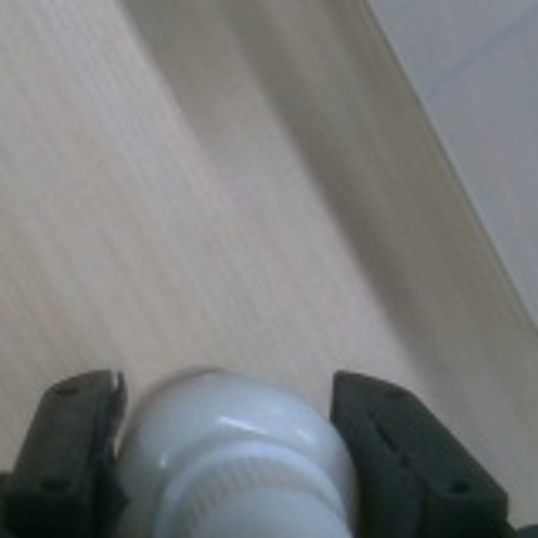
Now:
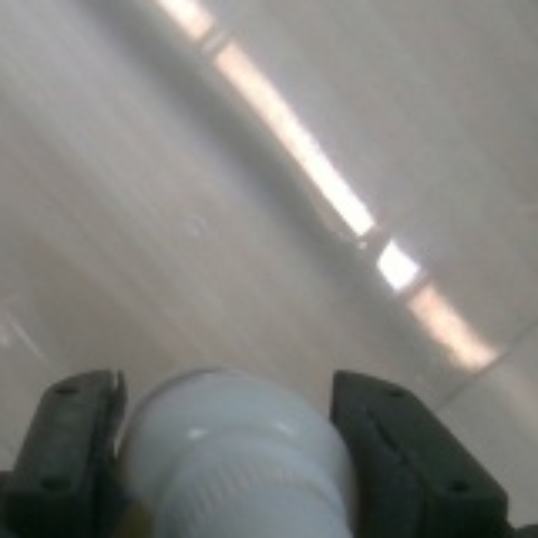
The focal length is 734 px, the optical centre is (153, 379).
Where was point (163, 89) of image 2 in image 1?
out of view
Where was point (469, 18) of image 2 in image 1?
out of view
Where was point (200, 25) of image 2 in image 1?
out of view
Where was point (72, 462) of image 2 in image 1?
on the gripper
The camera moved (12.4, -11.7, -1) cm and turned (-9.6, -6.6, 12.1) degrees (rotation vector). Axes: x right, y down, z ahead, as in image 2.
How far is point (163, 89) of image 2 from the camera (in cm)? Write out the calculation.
In image 1: out of view, so can't triangulate
Depth ≈ 16.5 cm
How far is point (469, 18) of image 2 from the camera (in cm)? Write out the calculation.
In image 1: out of view, so can't triangulate
Depth ≈ 16.3 cm
